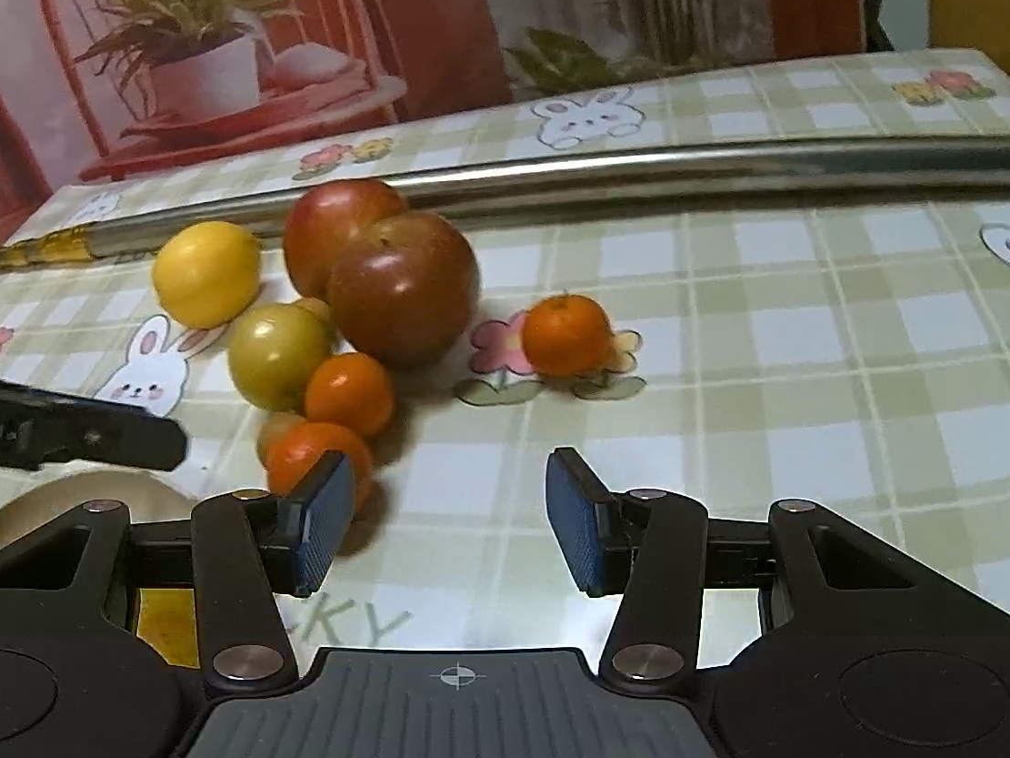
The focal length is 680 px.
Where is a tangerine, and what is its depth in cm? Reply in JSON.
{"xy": [569, 330], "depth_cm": 25.2}
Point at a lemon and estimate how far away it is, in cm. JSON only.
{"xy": [205, 269], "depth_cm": 33.9}
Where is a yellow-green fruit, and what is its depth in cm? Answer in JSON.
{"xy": [276, 343], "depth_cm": 27.3}
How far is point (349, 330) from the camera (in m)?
0.279
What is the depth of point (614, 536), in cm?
9.7
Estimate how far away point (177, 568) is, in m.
0.088
